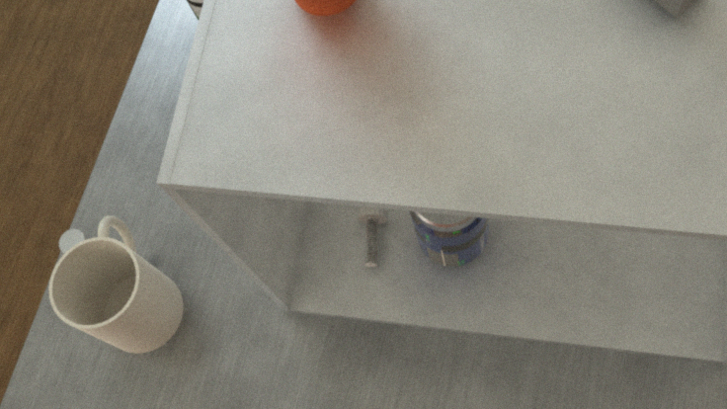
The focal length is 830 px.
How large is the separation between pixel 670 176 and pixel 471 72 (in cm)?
13.1

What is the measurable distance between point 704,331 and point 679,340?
24mm

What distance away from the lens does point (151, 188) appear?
0.881m

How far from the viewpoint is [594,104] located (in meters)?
0.484

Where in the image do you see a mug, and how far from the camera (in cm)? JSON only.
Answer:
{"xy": [109, 286], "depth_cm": 82.9}

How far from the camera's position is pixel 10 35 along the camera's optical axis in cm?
207.2

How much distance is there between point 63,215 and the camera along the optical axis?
1861 millimetres

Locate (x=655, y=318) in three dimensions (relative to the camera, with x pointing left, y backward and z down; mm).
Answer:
(-264, -742, 103)

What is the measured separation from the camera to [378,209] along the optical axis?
2.604 feet

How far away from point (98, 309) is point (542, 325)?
1.417 ft

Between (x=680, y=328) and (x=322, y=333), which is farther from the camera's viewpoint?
(x=322, y=333)

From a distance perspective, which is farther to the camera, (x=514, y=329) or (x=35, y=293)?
(x=35, y=293)

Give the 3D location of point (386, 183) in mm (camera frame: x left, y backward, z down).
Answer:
(-14, -486, -12)

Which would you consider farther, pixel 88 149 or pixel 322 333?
pixel 88 149

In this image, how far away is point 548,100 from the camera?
0.490 m

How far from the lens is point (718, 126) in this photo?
0.467 meters

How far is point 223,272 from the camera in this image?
32.79 inches

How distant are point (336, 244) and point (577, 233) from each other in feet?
0.764
